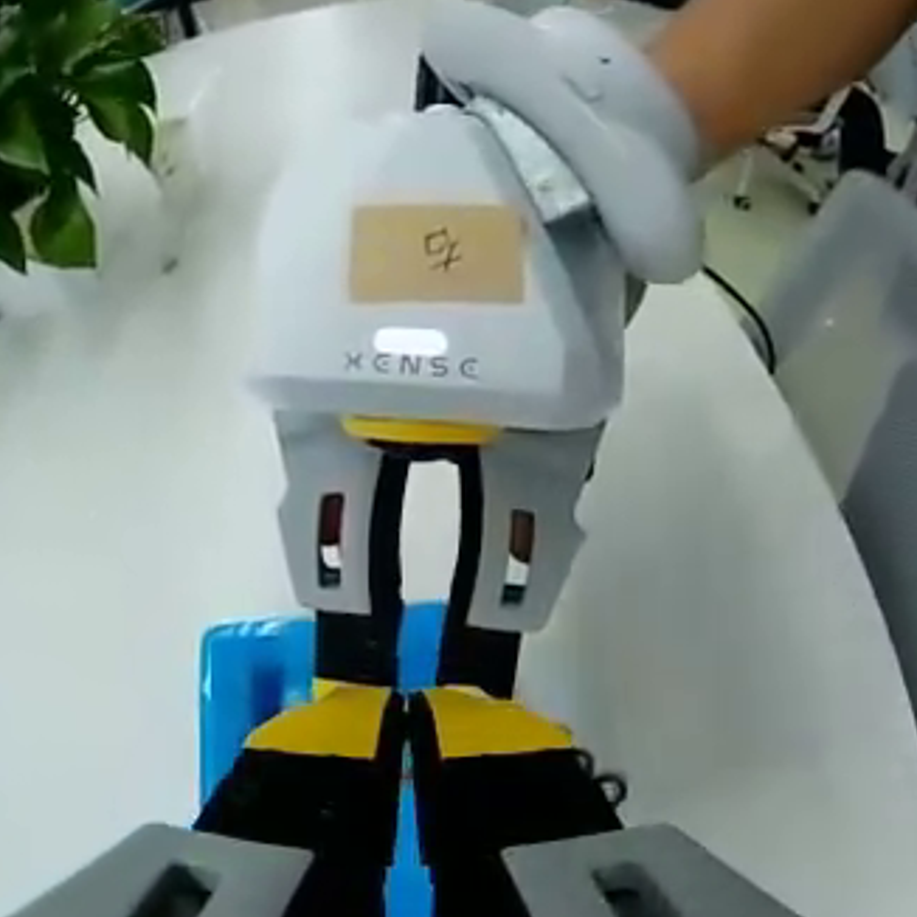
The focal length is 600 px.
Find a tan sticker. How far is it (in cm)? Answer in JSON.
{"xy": [420, 251], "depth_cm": 8.3}
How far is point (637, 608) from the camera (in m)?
0.290
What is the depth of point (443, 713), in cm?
10.1
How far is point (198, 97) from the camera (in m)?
0.906
